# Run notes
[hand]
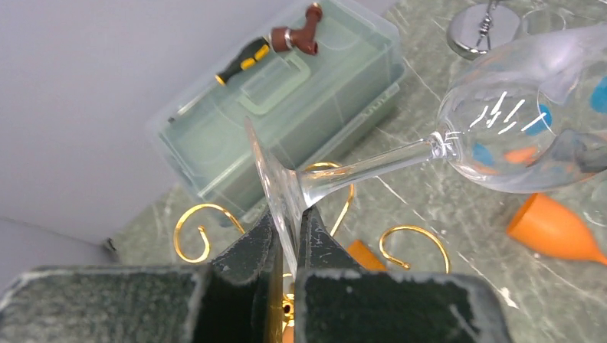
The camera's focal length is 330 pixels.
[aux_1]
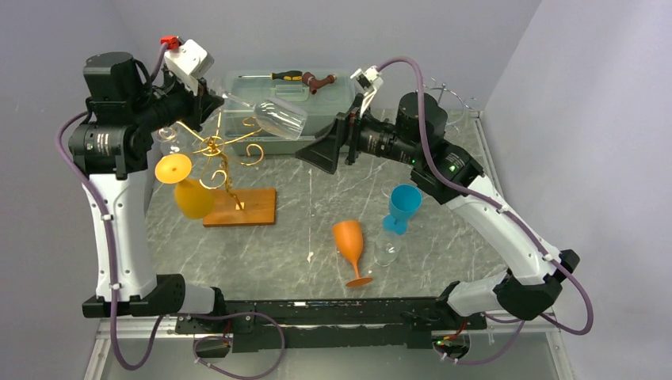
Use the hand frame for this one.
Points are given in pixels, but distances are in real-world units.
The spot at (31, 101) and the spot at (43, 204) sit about 0.215 m from each other.
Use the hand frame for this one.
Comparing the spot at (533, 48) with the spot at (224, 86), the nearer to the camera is the spot at (533, 48).
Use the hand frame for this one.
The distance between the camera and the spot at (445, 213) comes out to 0.575 m.
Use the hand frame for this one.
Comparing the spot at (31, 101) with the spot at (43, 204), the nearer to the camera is the spot at (31, 101).
